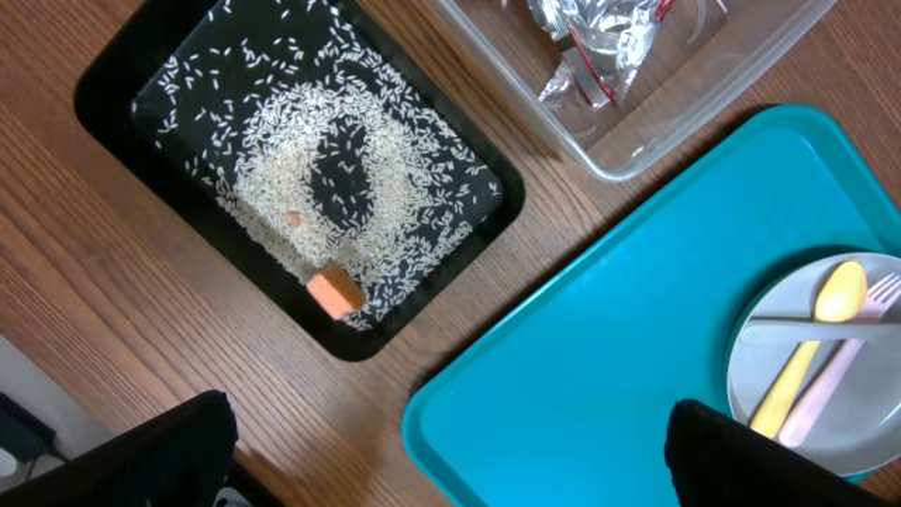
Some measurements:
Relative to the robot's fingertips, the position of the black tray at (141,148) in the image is higher.
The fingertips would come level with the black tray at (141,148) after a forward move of 263 mm.
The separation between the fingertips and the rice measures 296 mm.
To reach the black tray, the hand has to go left.
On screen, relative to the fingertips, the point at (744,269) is higher.
